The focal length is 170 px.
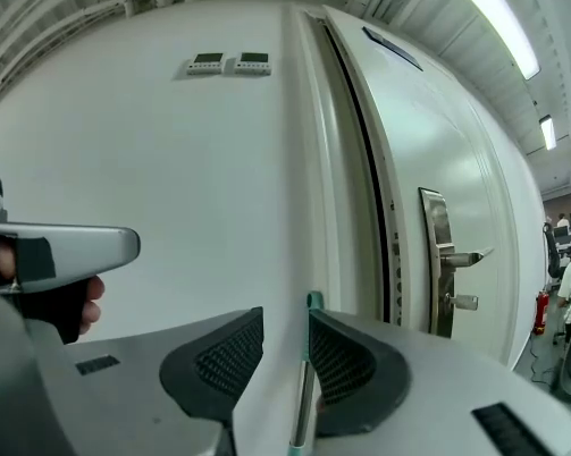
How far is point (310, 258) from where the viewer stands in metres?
0.267

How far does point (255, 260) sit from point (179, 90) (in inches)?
15.30

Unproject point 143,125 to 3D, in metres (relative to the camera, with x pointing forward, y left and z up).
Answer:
(0.244, 0.276, 0.197)

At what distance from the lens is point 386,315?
0.932 feet

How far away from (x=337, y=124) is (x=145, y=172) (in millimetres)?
371

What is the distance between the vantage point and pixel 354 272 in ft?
0.866

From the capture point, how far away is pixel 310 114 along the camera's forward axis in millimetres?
289

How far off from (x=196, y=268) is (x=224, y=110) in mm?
291

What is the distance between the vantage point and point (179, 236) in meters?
0.232

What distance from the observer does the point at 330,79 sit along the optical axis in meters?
0.348

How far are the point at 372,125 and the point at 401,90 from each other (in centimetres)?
19.3

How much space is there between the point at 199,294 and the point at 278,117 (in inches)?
13.48

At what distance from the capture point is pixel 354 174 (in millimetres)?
304

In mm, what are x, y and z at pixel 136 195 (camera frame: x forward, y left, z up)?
(226, 243, 51)

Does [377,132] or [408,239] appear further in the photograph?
[377,132]

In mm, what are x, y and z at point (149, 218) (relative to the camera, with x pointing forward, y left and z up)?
(226, 212, 13)

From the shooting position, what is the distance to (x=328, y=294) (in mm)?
231

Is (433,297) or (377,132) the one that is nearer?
(433,297)

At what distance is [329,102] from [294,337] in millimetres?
452

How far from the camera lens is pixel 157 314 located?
205mm

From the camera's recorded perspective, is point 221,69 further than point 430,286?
Yes
